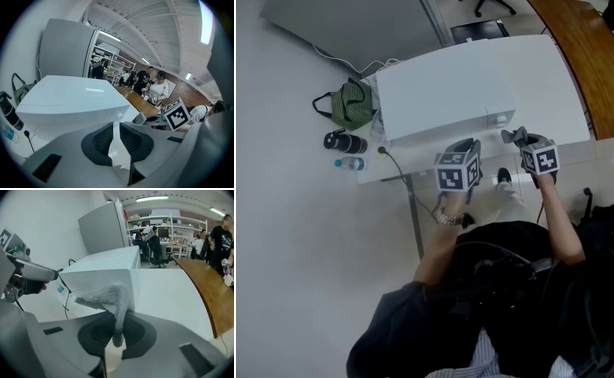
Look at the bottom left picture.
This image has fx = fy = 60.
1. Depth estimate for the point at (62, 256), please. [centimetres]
54.7 centimetres
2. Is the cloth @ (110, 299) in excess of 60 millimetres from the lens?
yes
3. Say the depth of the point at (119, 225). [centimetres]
48.7 centimetres
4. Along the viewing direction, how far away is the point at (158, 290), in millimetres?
351 millimetres
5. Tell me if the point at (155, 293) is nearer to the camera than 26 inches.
yes
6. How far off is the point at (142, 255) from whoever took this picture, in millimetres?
2079 millimetres
